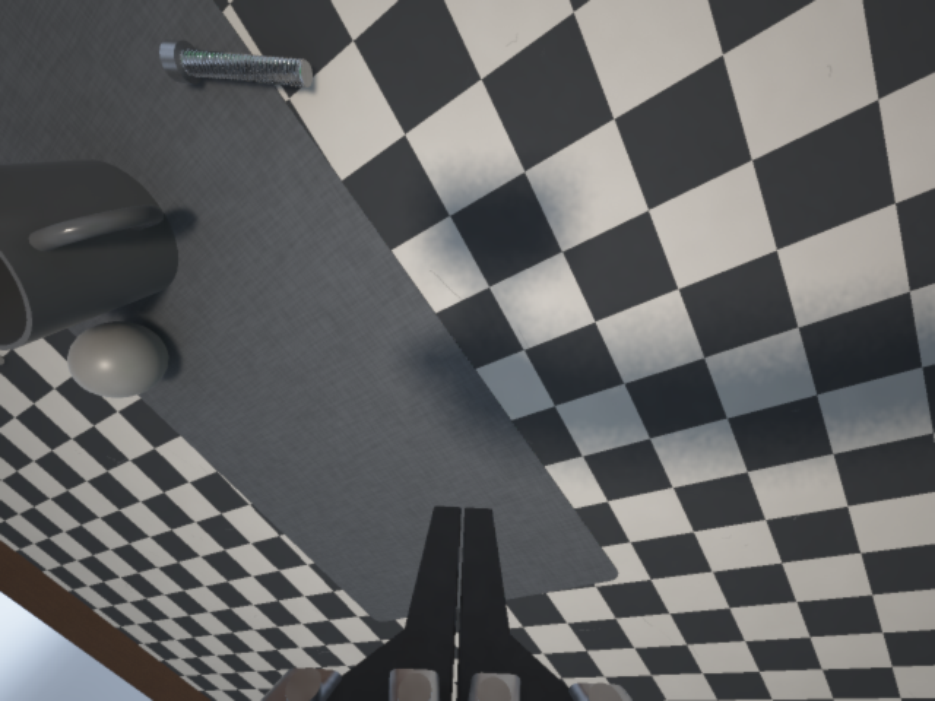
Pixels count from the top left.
[INFO] the mug seen at (79, 266) lateral offset from the fingertips: Left 21.3cm
[INFO] jaw tips to the bolt seen at (231, 66) forward along the tool axis: 16.1cm
[INFO] tool tip to the ball seen at (117, 359) along axis: 17.8cm
[INFO] required lateral move for the ball seen at (117, 359): Left
[INFO] distance from fingertips to the surface at (89, 203): 28.1cm
[INFO] Wrist camera up/down from the tool axis toward the bolt seen at (231, 66): Up
[INFO] the mug seen at (79, 266) approach depth from the jaw tips: 14.3cm
